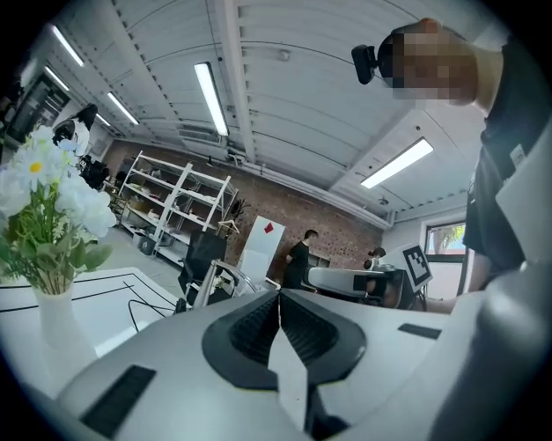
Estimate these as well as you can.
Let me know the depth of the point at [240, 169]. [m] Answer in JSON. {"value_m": 3.05}
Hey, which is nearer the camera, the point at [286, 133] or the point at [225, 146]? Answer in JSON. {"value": "point at [286, 133]"}
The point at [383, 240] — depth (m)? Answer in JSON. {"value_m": 2.89}
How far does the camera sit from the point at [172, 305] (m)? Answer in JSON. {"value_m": 0.38}
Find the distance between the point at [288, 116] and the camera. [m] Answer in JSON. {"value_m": 1.67}
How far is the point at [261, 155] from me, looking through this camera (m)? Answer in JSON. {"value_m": 2.83}
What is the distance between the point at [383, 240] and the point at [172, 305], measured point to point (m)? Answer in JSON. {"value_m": 4.07}
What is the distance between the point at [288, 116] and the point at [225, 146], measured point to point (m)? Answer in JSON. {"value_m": 1.56}
